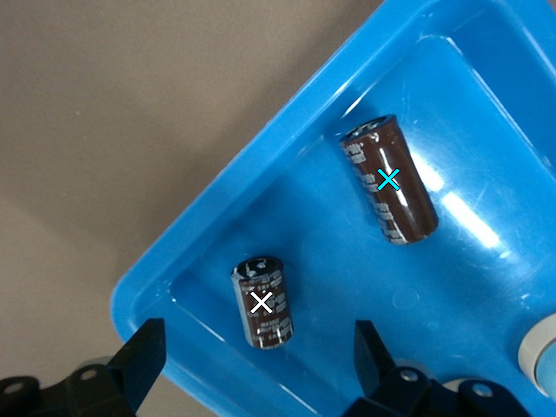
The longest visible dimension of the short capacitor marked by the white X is 5.3 cm.
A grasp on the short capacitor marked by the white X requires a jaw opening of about 2.7 cm.
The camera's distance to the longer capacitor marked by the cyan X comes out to 16.1 cm.
